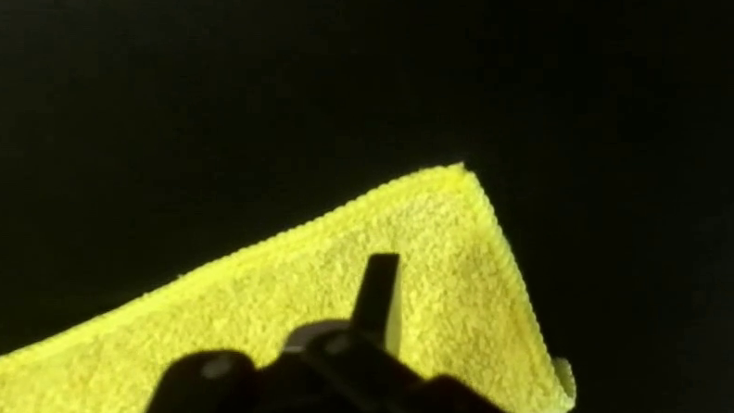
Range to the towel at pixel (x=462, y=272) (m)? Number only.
0.195
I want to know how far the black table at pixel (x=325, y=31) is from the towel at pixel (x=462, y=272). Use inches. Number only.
3.0
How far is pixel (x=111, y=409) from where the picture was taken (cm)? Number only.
20.5
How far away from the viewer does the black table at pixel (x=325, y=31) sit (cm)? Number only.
17.3
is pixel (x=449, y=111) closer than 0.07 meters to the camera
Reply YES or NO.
NO
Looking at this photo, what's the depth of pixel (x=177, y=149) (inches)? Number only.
7.6
